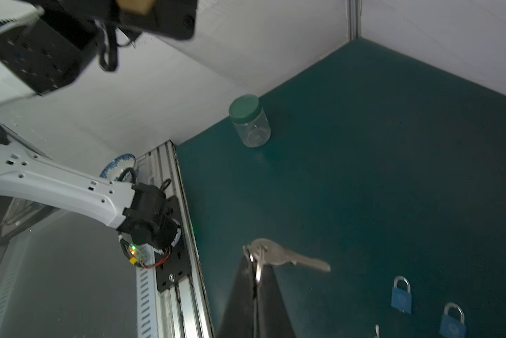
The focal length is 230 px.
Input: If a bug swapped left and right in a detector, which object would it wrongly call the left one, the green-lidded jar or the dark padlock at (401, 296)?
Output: the dark padlock
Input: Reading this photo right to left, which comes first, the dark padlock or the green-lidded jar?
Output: the dark padlock
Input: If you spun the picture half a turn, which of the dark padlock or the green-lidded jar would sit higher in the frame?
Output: the dark padlock
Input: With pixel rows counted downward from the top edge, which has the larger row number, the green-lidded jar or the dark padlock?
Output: the dark padlock
